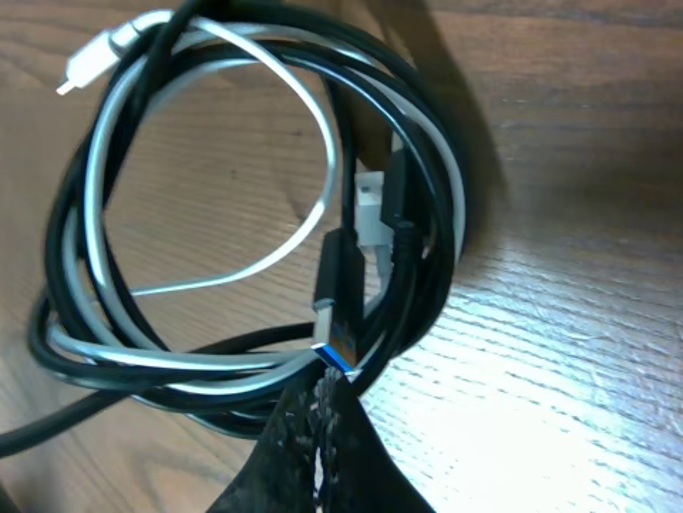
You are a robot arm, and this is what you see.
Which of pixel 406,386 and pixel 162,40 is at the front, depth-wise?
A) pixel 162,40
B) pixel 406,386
A
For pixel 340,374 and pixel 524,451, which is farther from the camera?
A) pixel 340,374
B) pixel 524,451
B
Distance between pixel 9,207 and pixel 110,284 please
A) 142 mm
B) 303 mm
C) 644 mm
B
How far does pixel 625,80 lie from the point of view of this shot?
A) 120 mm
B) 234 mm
A
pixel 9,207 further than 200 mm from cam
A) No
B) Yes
B
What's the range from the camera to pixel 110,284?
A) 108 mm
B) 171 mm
A
